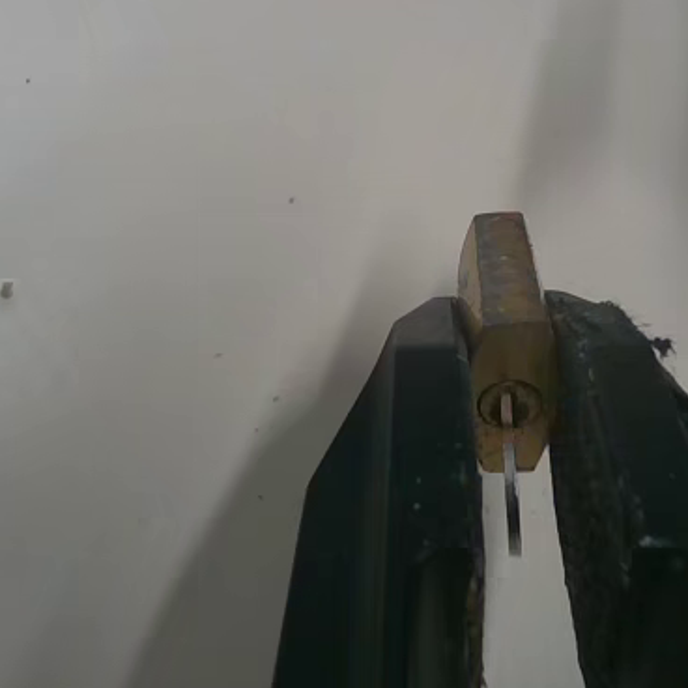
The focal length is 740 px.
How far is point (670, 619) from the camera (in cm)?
6.1
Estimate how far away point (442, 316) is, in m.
0.09
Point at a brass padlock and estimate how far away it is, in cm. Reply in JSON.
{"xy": [507, 333], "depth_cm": 8.5}
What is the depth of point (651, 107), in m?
0.23
